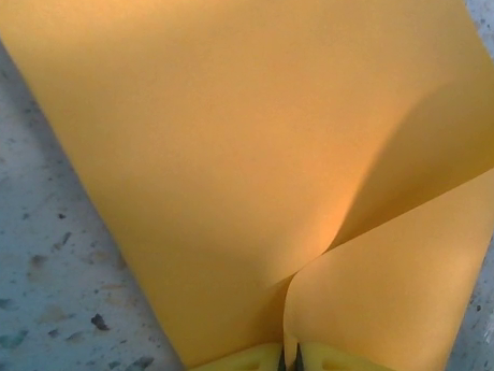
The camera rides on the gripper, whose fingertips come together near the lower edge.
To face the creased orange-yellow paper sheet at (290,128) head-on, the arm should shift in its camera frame up.
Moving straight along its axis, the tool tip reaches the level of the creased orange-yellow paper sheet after 1.6 centimeters.
